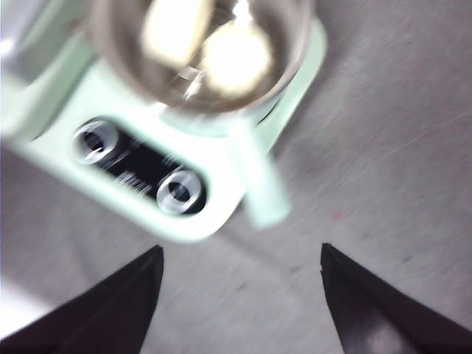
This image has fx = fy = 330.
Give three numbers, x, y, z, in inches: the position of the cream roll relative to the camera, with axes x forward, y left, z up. [9.9, 2.0, 4.4]
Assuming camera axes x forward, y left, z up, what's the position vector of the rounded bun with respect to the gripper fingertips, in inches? [5.1, 0.2, 4.7]
